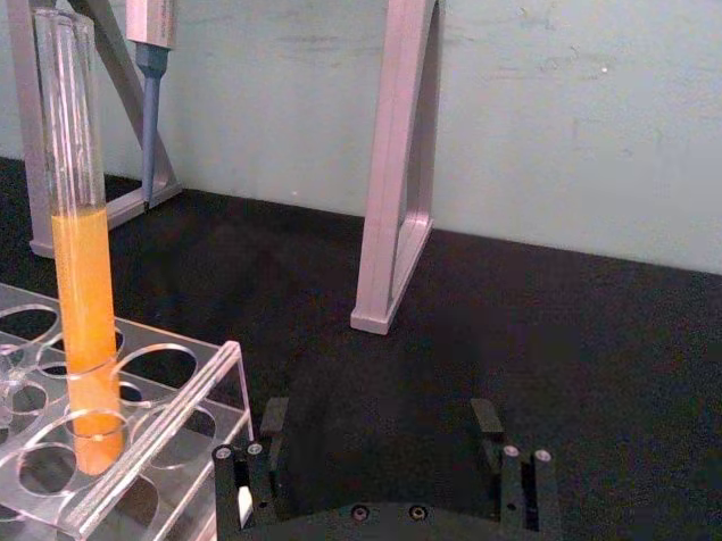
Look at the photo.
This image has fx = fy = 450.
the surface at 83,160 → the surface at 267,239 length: 24.9 cm
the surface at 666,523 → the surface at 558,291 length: 18.4 cm
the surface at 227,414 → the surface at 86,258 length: 8.5 cm
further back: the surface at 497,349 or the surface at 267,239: the surface at 267,239
